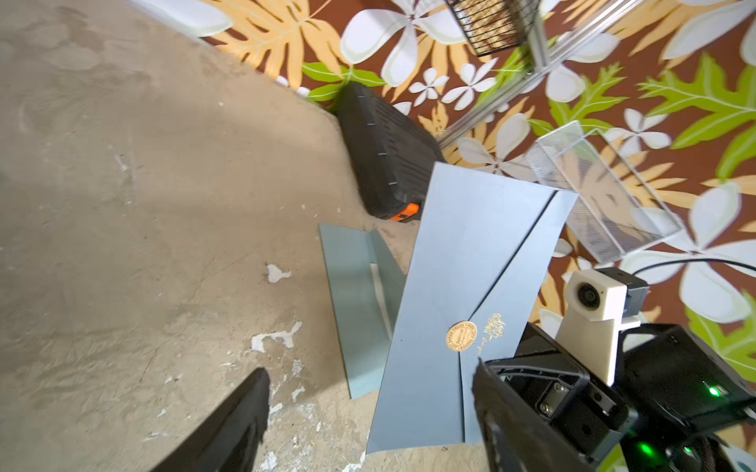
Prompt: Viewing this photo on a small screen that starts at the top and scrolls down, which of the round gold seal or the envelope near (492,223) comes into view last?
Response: the round gold seal

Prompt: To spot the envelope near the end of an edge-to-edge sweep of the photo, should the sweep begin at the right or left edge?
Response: left

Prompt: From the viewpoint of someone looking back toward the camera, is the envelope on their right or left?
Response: left

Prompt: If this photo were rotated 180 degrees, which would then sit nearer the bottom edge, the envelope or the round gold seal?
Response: the envelope

